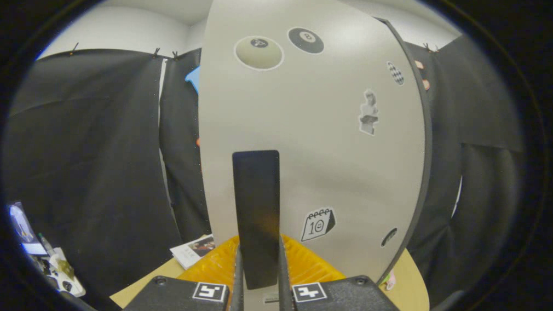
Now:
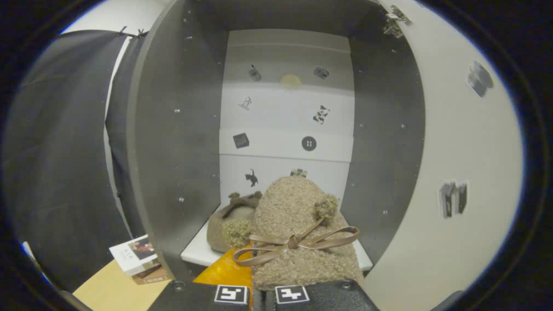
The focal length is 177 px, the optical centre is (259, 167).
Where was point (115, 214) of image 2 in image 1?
[169, 221]
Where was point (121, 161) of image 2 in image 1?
[177, 175]
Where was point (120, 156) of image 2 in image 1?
[175, 170]
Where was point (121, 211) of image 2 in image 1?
[174, 218]
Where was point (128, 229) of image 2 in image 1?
[179, 234]
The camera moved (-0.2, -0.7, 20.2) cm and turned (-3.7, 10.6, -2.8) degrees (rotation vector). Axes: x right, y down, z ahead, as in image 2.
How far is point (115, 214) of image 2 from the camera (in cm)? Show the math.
Same point in image 1: (169, 221)
Lens distortion: too large to triangulate
Estimated depth: about 69.5 cm
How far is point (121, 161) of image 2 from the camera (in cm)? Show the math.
Same point in image 1: (177, 175)
Lens distortion: too large to triangulate
Estimated depth: about 70.4 cm
